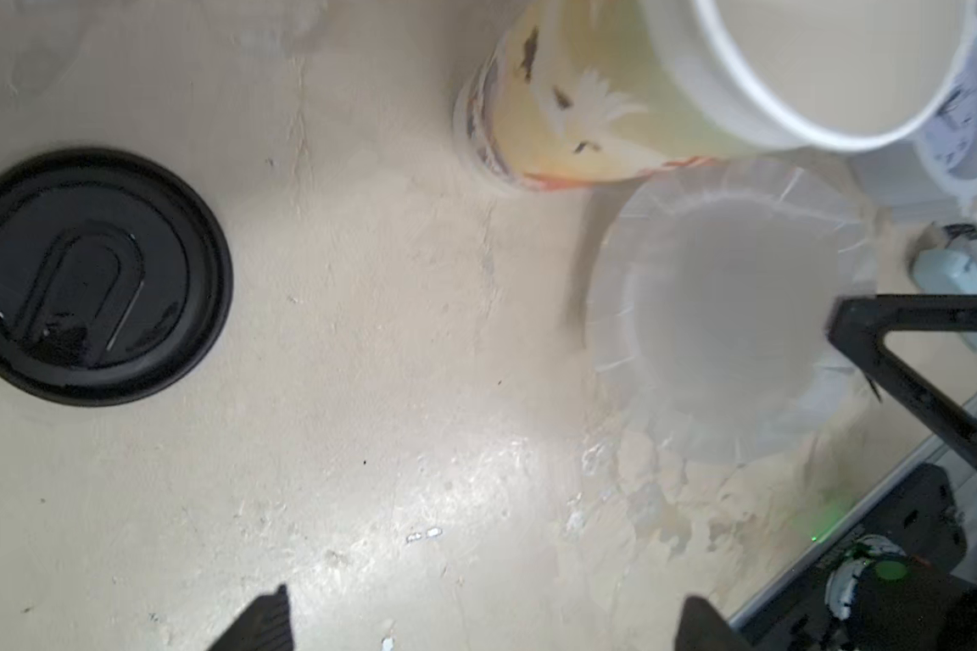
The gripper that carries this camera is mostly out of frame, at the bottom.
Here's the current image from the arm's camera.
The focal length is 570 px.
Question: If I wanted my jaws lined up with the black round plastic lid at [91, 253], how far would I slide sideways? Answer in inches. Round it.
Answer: left 5in

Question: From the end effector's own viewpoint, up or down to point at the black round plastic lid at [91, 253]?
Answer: up

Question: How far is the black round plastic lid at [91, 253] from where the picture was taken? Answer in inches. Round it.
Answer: 8in

